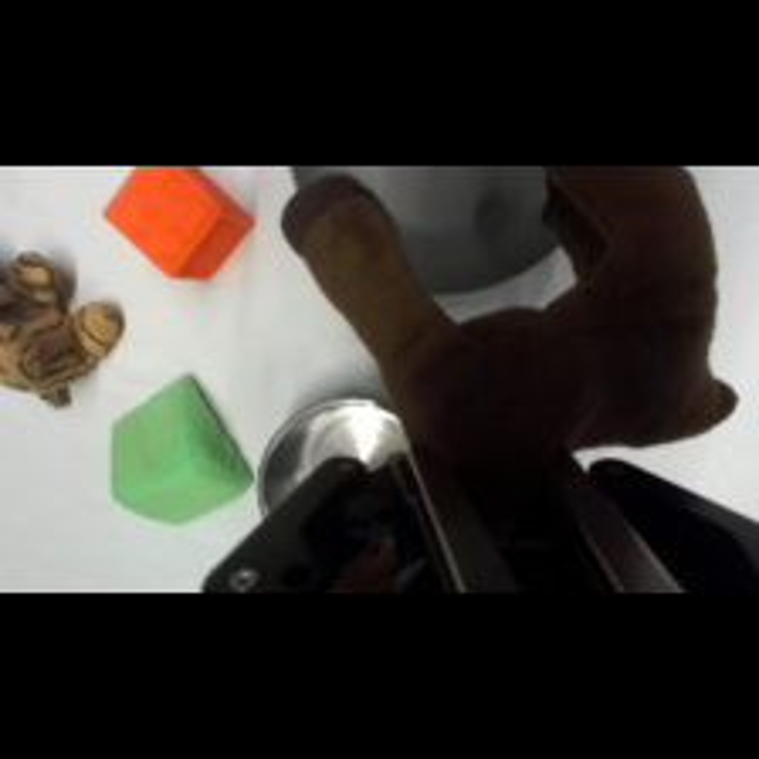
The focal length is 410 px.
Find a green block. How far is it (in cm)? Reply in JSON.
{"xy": [177, 459], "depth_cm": 27.8}
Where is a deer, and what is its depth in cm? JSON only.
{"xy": [526, 357], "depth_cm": 10.9}
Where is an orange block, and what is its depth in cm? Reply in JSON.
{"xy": [177, 218], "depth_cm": 24.6}
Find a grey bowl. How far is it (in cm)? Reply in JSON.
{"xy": [448, 221], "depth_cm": 27.6}
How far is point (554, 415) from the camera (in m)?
0.11
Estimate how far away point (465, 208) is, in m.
0.27
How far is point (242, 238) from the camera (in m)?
0.29
